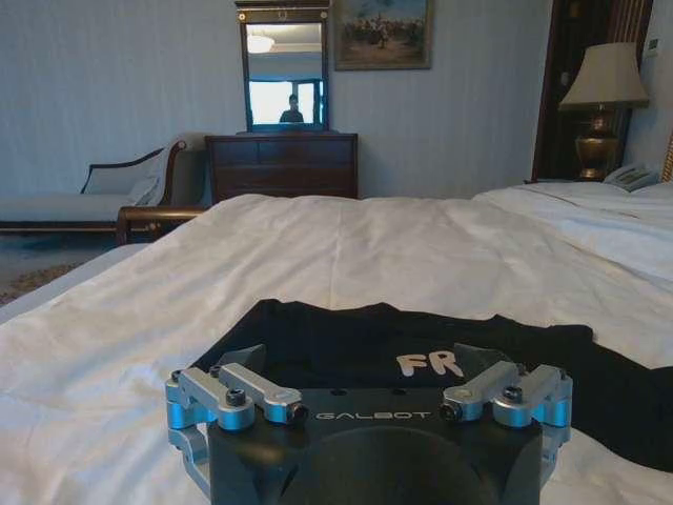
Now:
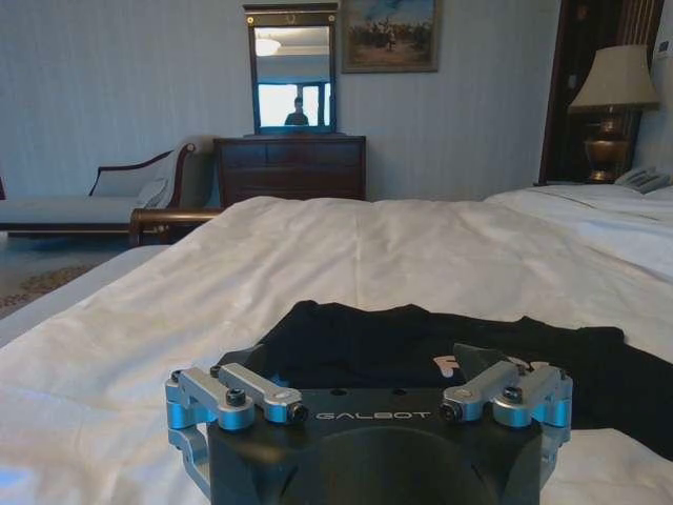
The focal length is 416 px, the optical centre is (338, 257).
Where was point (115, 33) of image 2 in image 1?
[105, 29]
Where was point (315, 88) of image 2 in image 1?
[311, 86]
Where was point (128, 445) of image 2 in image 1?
[79, 446]
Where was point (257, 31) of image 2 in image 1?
[249, 27]
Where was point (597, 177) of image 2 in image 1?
[588, 175]
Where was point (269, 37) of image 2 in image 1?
[262, 34]
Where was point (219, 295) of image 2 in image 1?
[192, 293]
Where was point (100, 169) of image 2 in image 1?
[92, 167]
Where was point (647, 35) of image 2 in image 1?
[637, 33]
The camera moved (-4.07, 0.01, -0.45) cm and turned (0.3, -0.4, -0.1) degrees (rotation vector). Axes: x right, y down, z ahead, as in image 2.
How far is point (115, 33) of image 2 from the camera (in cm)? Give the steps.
Match in image 1: (105, 29)
Lens distortion: small
Without the rotation = (105, 29) rotated by (-0.3, 0.4, 0.1) degrees = (110, 32)
Disparity in x = 110 - 115 = -5 px, too small to triangulate
Depth ≈ 339.9 cm
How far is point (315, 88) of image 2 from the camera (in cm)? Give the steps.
Match in image 1: (311, 86)
Lens distortion: small
Without the rotation = (311, 86) rotated by (-0.3, 0.4, 0.1) degrees = (314, 89)
Disparity in x = 314 - 315 = -1 px, too small to triangulate
Depth ≈ 349.1 cm
